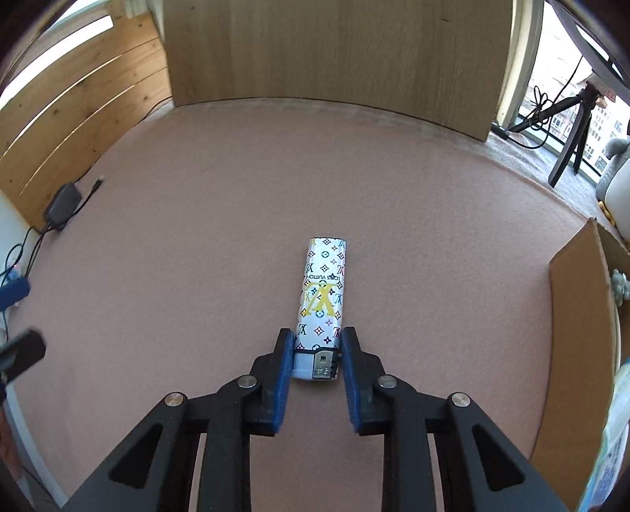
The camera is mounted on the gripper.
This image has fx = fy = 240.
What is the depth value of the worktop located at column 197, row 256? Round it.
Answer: I'd estimate 15 centimetres.
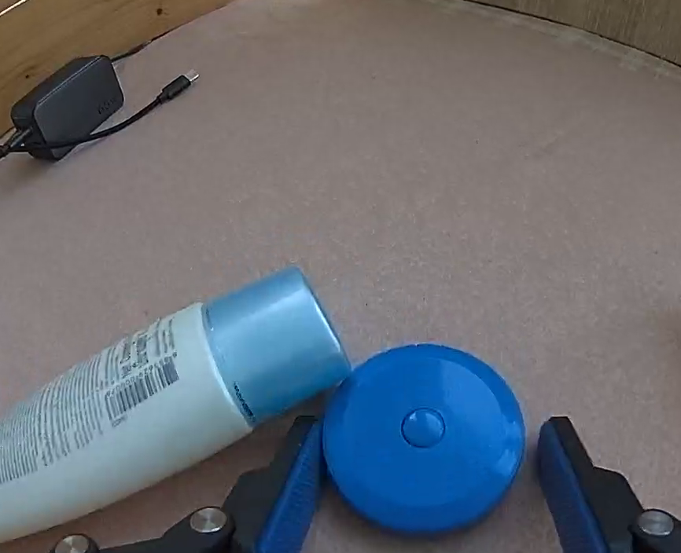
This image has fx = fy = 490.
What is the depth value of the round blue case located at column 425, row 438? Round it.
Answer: I'd estimate 11 centimetres.
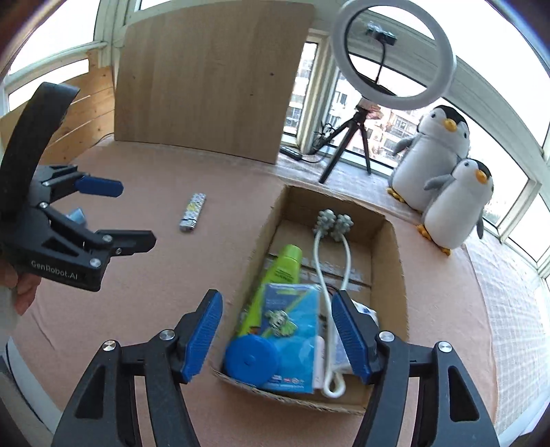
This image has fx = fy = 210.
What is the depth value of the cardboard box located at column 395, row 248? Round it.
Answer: I'd estimate 25 centimetres.
